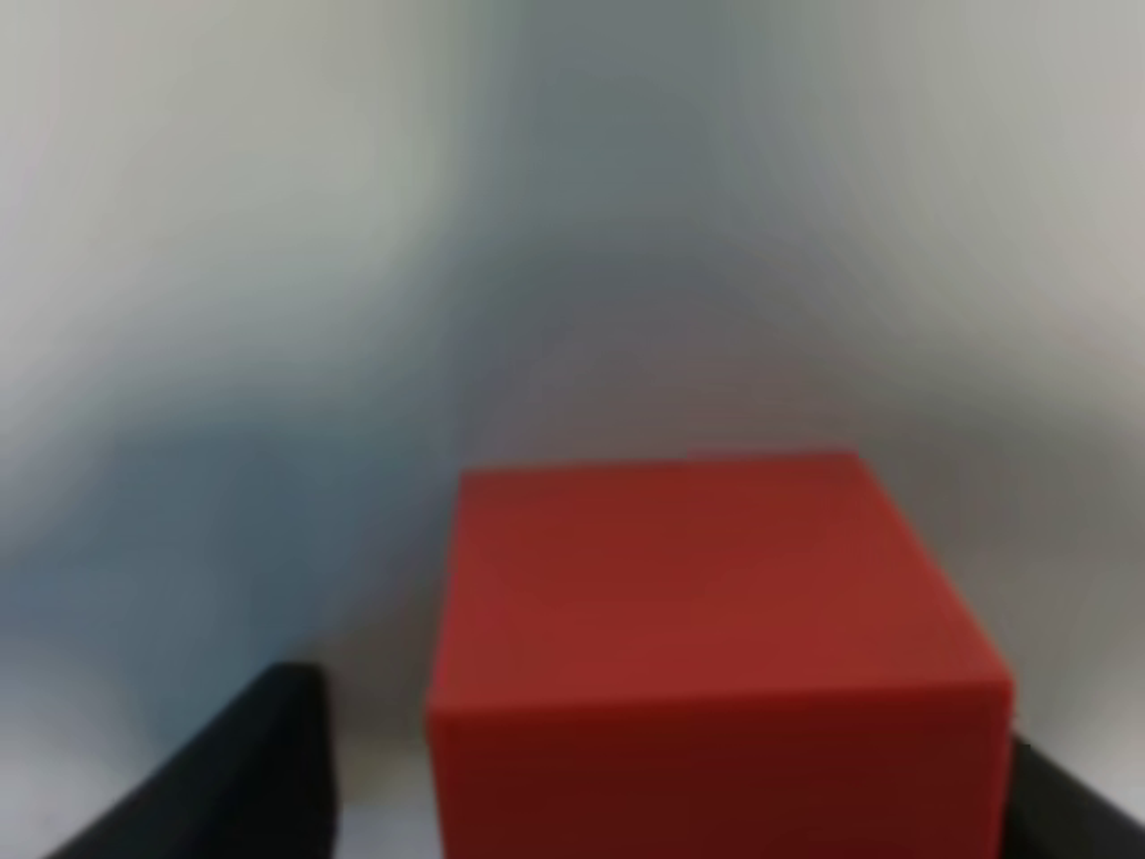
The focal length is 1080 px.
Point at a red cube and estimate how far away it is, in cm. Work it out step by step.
Position in the image: (716, 646)
Opposite edges: (437, 655), (997, 655)
Span in the image = 997 - 437 = 560 px
Actual span ≈ 3.9 cm
Distance = focal length * actual span / span in the image = 1080 * 3.9 / 560 = 7.5 cm
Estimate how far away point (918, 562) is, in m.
0.086
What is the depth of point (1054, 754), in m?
0.111
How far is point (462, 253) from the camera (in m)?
0.094
